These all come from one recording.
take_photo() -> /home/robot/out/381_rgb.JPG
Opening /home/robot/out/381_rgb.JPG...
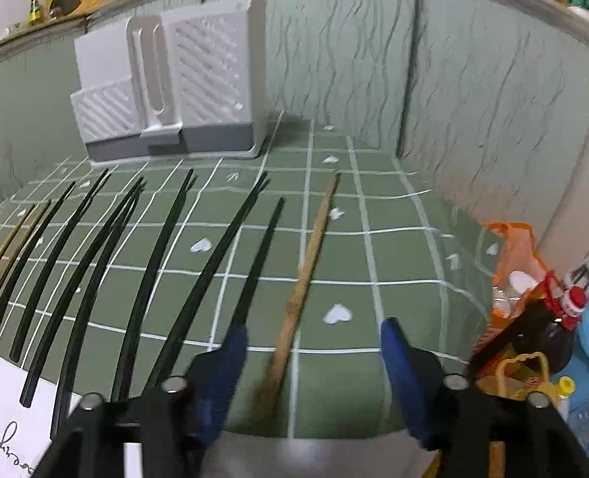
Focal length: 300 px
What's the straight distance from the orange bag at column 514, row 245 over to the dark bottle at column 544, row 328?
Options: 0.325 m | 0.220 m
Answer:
0.220 m
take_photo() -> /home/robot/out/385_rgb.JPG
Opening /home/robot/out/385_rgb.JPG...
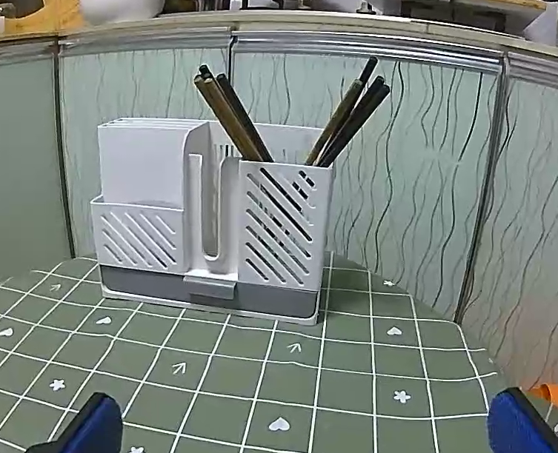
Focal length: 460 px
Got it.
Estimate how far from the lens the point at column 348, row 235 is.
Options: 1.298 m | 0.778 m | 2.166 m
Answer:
0.778 m
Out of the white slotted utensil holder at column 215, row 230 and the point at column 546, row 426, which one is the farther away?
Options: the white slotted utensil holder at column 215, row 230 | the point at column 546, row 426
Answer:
the white slotted utensil holder at column 215, row 230
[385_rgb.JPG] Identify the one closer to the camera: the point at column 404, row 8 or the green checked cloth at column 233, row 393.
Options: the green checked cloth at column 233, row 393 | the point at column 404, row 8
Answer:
the green checked cloth at column 233, row 393
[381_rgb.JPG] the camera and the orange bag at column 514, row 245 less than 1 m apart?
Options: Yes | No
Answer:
Yes
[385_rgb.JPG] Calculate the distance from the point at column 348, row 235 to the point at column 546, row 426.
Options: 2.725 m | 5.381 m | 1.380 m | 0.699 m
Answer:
0.699 m
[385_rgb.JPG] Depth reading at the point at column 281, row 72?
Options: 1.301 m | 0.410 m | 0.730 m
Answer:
0.730 m
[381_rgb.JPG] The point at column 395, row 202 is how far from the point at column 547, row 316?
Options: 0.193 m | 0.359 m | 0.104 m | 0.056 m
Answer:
0.359 m
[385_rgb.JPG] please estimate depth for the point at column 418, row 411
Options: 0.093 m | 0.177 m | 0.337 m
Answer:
0.337 m
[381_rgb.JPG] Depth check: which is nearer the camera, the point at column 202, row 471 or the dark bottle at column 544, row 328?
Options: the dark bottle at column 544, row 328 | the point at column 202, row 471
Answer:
the point at column 202, row 471
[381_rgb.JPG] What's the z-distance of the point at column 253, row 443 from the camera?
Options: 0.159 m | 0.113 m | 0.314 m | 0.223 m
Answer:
0.113 m
